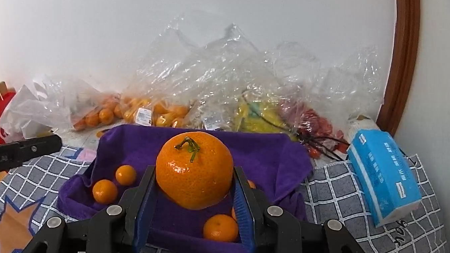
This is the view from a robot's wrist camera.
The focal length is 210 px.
**Which sits closer to the camera, the large orange at (193,163) or the blue tissue pack, in this frame?**
The large orange.

**Width across the large orange at (193,163), please.**
4.1 cm.

**Measure how far the blue tissue pack at (366,153) and the large orange at (193,163) are from each other.**
30.2 cm.

